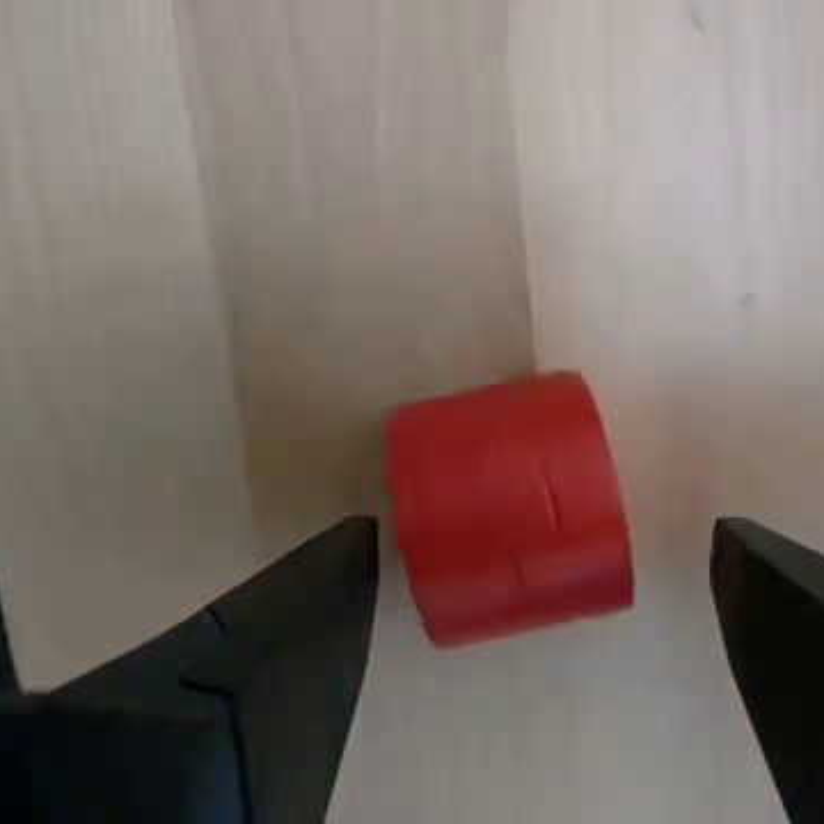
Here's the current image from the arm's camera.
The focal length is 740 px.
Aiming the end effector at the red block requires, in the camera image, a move up.
